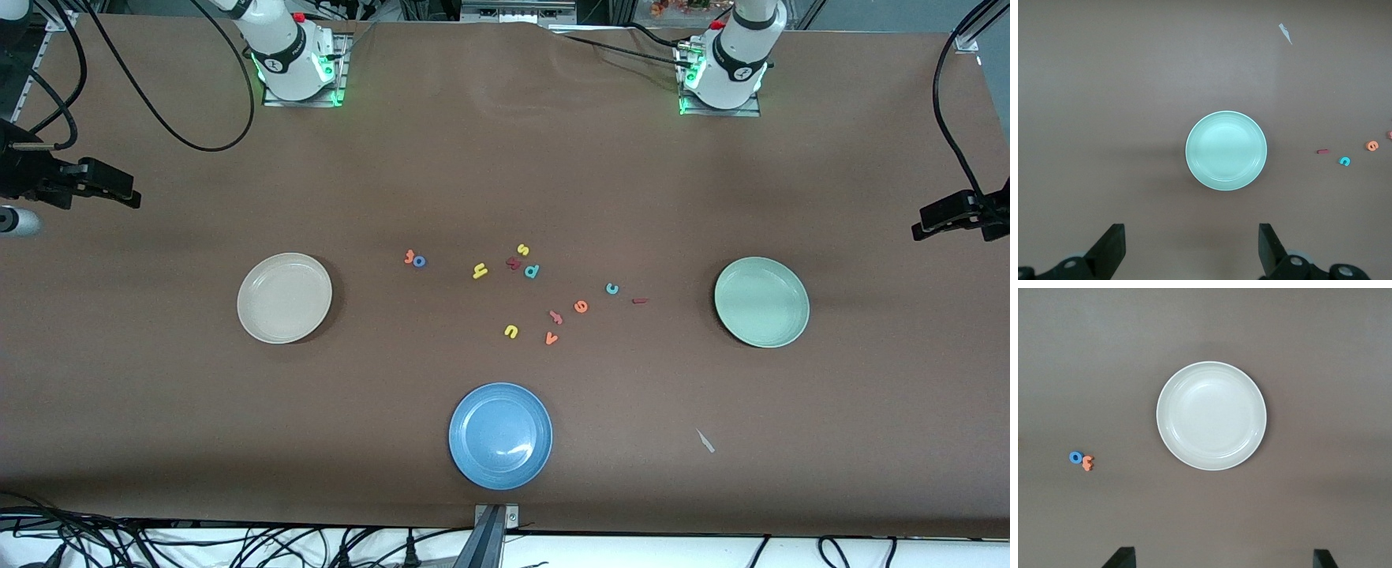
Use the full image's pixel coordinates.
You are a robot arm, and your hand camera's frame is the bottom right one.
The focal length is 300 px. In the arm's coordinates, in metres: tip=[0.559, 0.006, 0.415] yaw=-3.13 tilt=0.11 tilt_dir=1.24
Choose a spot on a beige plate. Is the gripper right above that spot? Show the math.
Beige plate: pixel (1212, 415)
Where the gripper would land: (1247, 428)
Error right in the image ≈ -0.066 m
Error up in the image ≈ 0.027 m
Image right, in the arm's axes = (cos(yaw), sin(yaw)) = (cos(-3.13), sin(-3.13)) = (-1.000, -0.012)
Image up, in the arm's axes = (-sin(yaw), cos(yaw)) = (0.012, -1.000)
Move = error right × image right + error up × image up = -0.066 × (-1.000, -0.012) + 0.027 × (0.012, -1.000) = (0.066, -0.026) m
Goal = tip + move = (0.559, 0.006) + (0.066, -0.026) = (0.625, -0.020) m
Length of the move = √(0.066² + (-0.026)²) = 0.071 m
Lined up (within 0.02 m)? 0.071 ≥ 0.02, so no
